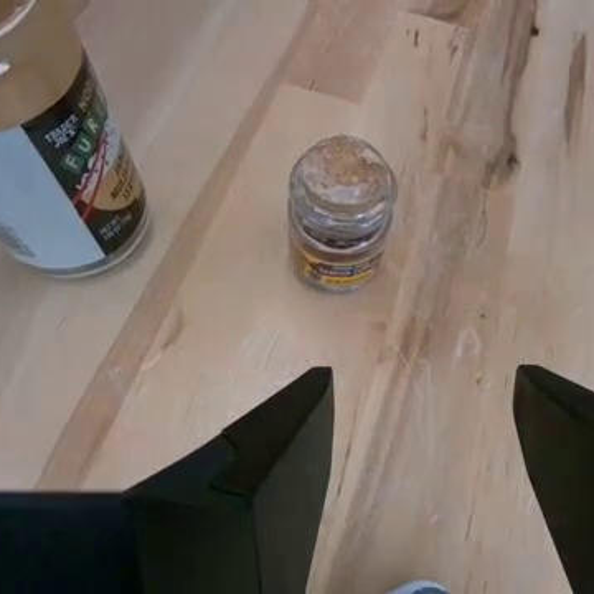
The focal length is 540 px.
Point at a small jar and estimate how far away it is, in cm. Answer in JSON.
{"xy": [342, 180], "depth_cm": 18.7}
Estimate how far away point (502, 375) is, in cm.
22.4
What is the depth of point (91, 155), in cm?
17.4
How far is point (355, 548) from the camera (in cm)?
18.9
